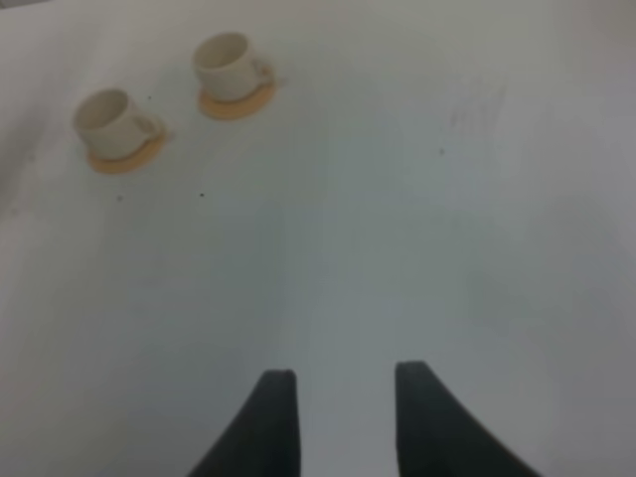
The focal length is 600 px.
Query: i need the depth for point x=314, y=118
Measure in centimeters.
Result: Approximately 48.5 cm
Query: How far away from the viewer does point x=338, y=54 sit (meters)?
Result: Approximately 0.529 m
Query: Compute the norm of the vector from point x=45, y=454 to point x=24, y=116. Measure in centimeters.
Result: Approximately 35.9 cm
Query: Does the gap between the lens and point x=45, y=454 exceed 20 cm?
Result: Yes
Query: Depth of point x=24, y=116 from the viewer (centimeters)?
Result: Approximately 58.6 cm
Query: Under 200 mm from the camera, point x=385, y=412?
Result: No
